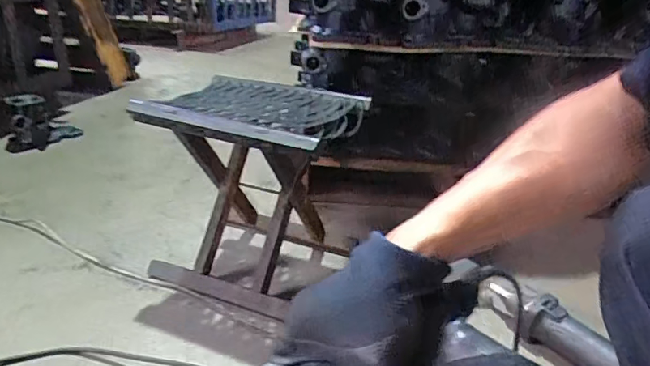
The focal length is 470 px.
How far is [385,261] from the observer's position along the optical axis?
1.027ft

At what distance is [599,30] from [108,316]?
3.486 feet

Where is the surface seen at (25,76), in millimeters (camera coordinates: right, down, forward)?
(-1178, -419, 1858)

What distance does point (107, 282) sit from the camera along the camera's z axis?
2.675 ft

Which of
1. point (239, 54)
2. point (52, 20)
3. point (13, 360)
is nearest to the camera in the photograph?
point (13, 360)

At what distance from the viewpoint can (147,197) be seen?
3.593 feet

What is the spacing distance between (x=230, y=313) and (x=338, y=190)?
0.43 metres

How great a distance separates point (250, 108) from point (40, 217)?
1.841 feet

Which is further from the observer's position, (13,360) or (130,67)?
(130,67)

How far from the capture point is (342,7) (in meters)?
0.92

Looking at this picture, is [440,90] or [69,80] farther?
[69,80]

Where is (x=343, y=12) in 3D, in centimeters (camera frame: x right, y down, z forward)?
(3.6, -33.3, 92.2)

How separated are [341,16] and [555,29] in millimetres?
427

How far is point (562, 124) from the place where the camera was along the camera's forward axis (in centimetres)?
34.9

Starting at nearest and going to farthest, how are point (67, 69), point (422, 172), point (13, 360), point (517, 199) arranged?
1. point (517, 199)
2. point (13, 360)
3. point (422, 172)
4. point (67, 69)

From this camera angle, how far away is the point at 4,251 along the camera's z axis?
88.8 cm

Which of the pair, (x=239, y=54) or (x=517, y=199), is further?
(x=239, y=54)

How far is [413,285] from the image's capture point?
31.2cm

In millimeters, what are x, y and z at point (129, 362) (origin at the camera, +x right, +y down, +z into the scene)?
(-268, 246, 646)

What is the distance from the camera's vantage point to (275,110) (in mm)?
738

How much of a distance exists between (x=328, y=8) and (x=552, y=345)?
2.312 feet

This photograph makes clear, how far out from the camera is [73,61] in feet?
6.33

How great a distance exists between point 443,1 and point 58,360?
34.63 inches
